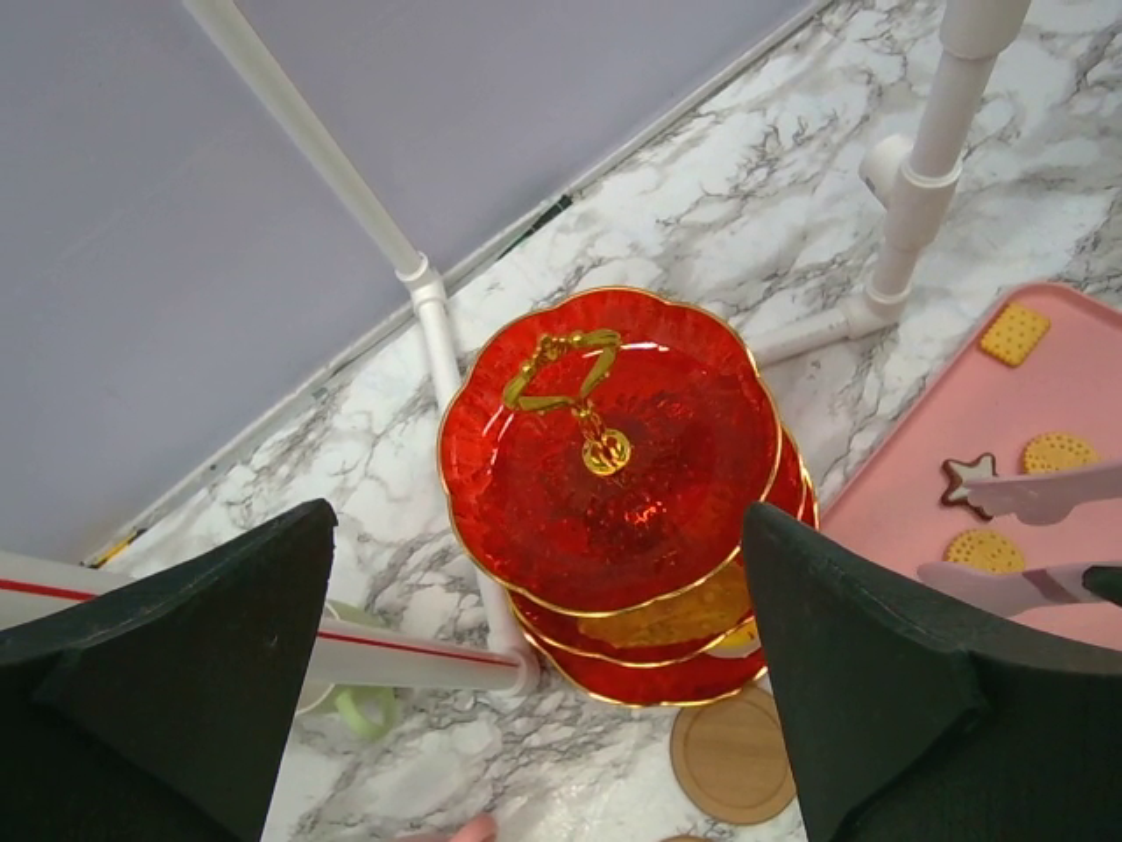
Query: 1 centimeter of clearance, enough for the yellow biscuit @ 1019,325?
Result: no
Query: Find the real distance, not the image one, between the pale green mug handle @ 356,720 and the yellow biscuit @ 1019,325. Report lengths in cm.
Result: 57.0 centimeters
